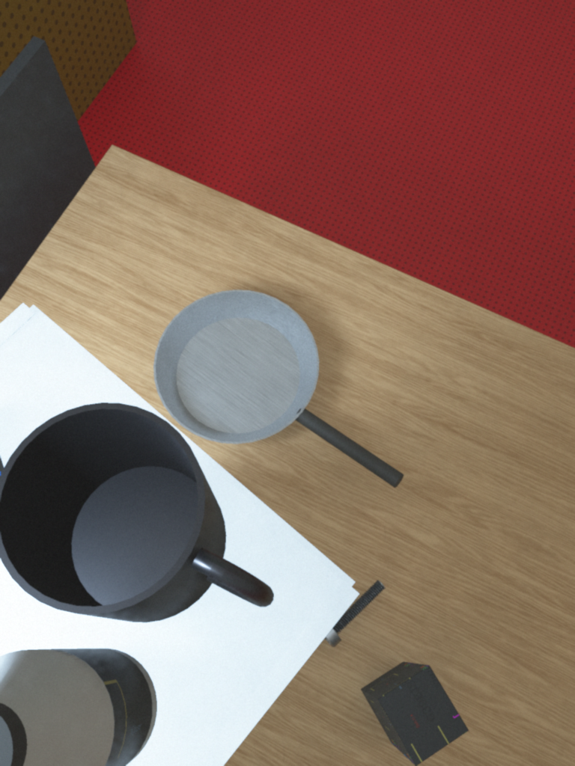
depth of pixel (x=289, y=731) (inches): 36
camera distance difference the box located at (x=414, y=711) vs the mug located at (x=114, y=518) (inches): 14
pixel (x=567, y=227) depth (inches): 77
